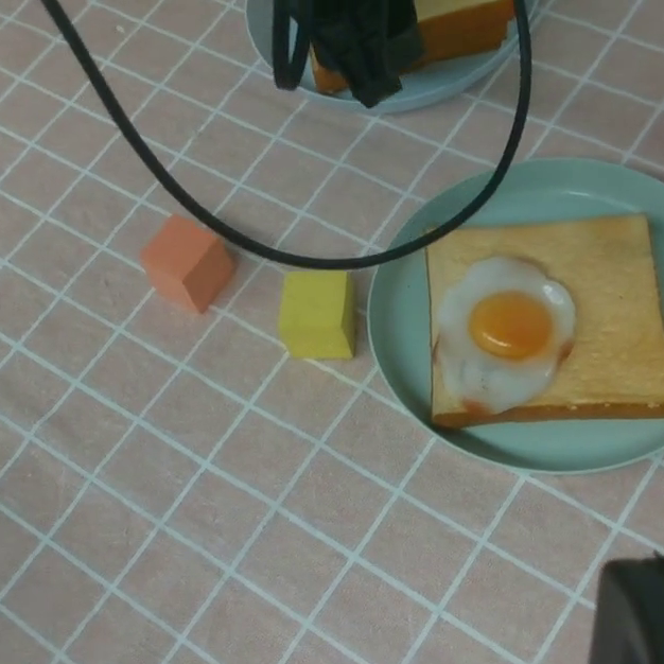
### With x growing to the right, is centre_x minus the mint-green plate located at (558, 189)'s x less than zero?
yes

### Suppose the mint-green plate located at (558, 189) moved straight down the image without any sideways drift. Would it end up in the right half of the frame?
yes

